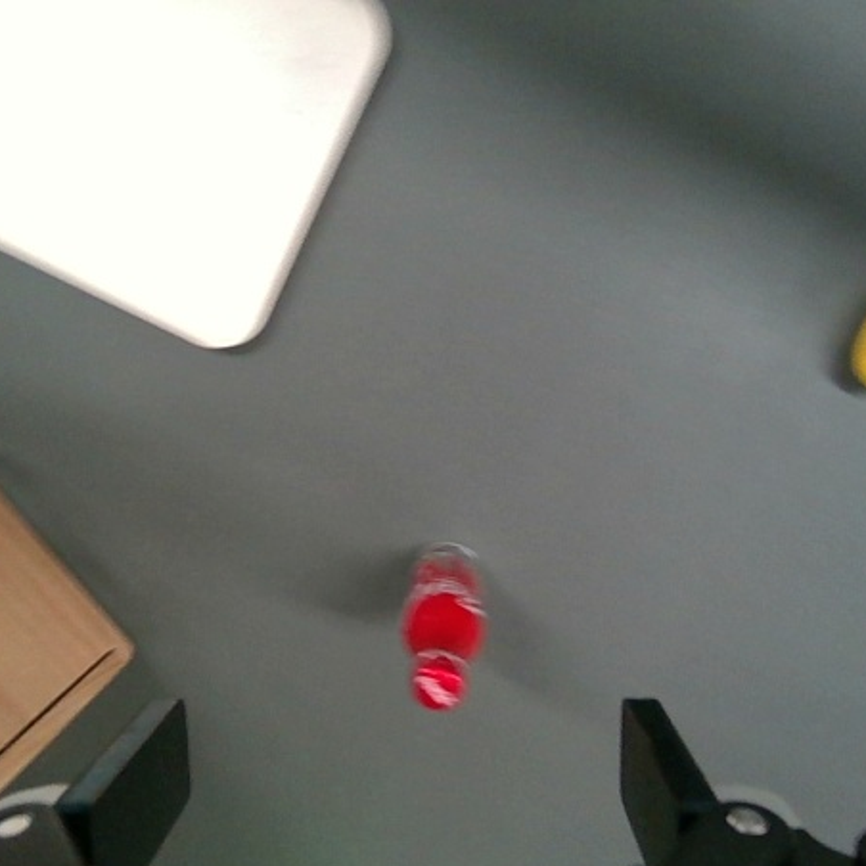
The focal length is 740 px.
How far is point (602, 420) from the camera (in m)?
0.566
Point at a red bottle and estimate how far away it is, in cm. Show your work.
Position in the image: (443, 614)
Edges: (403, 627), (485, 627)
Span in pixels = 485 - 403 = 82 px
Real span: about 5.5 cm
Distance from the camera = focal length * real span / span in pixels = 740 * 5.5 / 82 = 49.6 cm
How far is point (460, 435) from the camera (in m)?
0.569
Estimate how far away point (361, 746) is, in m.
0.623
